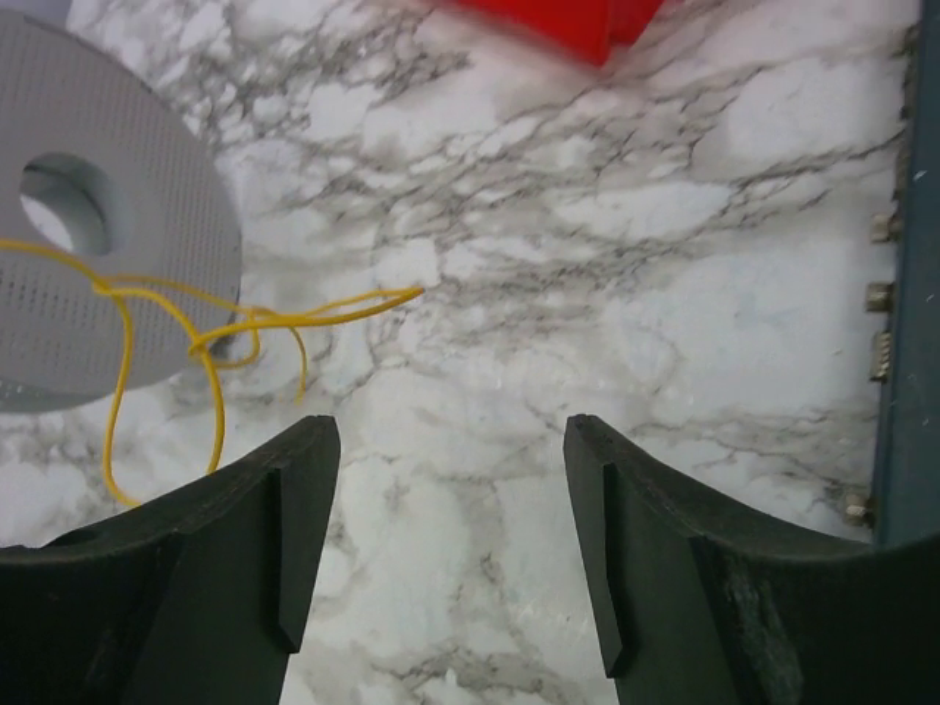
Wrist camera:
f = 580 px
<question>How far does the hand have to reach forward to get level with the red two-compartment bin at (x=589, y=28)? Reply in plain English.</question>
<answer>Along the tool axis, the red two-compartment bin at (x=589, y=28) sits beyond the tool tip by 6.9 inches.</answer>
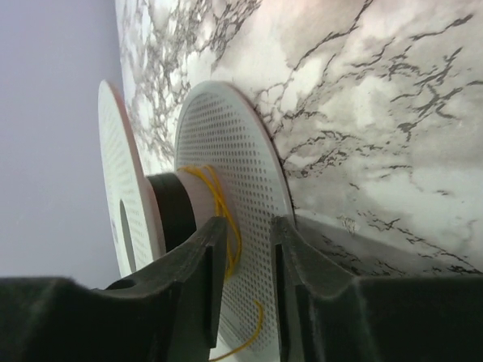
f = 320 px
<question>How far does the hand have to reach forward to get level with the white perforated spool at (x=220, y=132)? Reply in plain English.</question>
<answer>Along the tool axis, the white perforated spool at (x=220, y=132) sits beyond the tool tip by 3.1 inches.</answer>
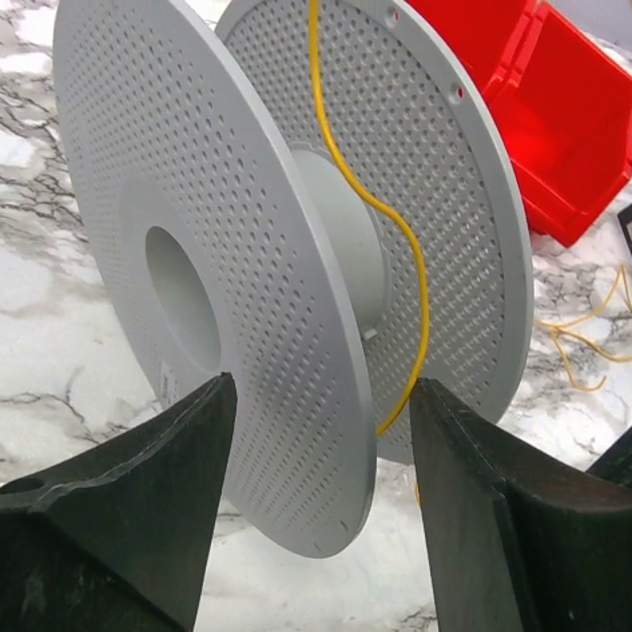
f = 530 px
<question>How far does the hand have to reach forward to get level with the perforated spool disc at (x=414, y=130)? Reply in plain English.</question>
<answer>Along the tool axis, the perforated spool disc at (x=414, y=130) sits beyond the tool tip by 2.3 inches.</answer>
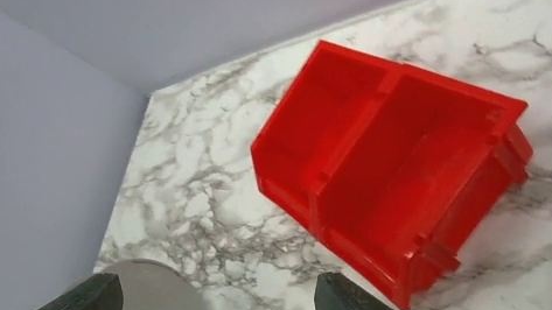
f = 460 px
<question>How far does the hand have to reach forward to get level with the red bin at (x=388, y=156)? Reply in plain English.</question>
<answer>Along the tool axis, the red bin at (x=388, y=156) sits beyond the tool tip by 10.0 inches.</answer>
